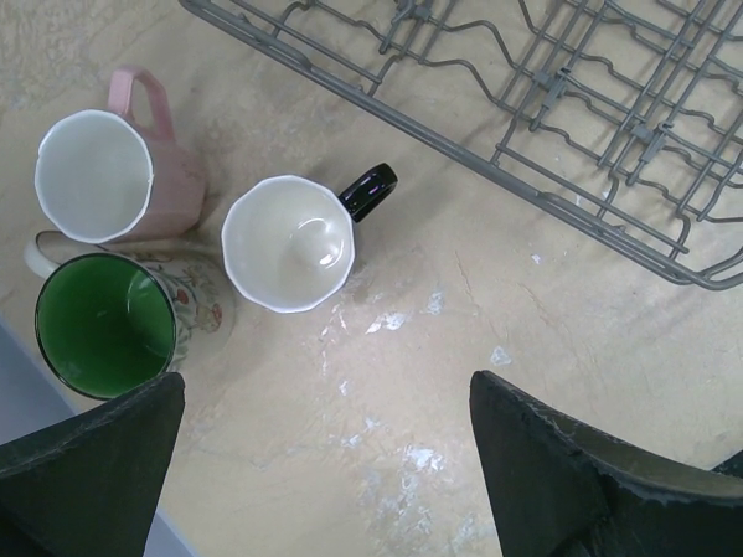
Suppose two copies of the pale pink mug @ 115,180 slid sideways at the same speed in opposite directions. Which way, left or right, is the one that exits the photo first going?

left

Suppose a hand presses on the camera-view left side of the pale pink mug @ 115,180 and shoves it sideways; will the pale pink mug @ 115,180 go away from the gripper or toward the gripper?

toward the gripper

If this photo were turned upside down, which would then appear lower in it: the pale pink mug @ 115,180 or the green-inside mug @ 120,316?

the pale pink mug

